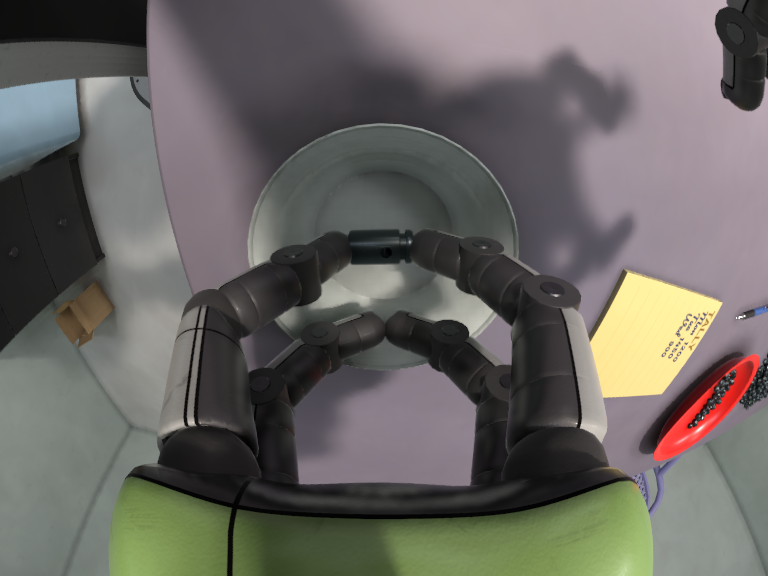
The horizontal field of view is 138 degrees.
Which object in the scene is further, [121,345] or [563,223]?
[121,345]

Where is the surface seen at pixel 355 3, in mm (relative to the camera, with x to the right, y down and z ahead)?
(-14, -139, 112)

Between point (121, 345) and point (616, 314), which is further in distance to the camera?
point (121, 345)

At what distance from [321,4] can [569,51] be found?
13.2 cm

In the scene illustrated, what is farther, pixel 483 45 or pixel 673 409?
pixel 673 409

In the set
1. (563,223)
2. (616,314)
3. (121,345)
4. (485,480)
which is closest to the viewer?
(485,480)

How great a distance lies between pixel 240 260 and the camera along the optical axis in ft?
0.606

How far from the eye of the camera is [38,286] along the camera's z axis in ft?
2.021

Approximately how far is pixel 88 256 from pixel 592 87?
4.837ft

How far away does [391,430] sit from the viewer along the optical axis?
27.3 centimetres

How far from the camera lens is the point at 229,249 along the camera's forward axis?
18.1 centimetres

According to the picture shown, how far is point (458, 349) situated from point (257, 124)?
14.7 centimetres

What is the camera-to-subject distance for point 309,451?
0.297 meters

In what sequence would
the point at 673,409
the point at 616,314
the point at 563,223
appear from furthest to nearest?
the point at 673,409, the point at 616,314, the point at 563,223

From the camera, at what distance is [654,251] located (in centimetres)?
17.7

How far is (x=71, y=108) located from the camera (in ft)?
1.965

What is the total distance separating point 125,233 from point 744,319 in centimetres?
163.0

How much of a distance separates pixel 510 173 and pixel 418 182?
52 mm

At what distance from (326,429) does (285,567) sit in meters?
0.276

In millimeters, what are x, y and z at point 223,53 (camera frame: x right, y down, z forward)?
(-85, -124, 121)

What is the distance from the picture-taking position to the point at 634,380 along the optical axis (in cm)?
24.2

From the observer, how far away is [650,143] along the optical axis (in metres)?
0.139

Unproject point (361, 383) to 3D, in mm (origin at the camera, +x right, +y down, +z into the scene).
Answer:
(-17, 74, 239)
